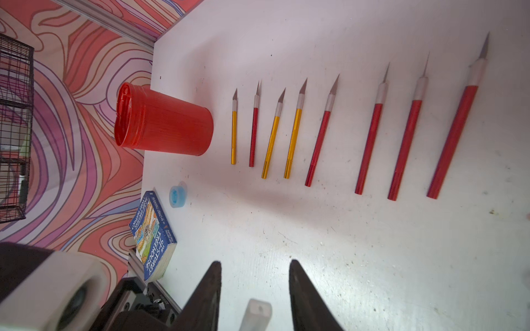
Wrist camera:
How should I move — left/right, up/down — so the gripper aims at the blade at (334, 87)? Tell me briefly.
3.9 inches right and 2.5 inches up should do it.
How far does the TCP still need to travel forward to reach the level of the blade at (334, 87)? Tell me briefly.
Close to 7.6 inches.
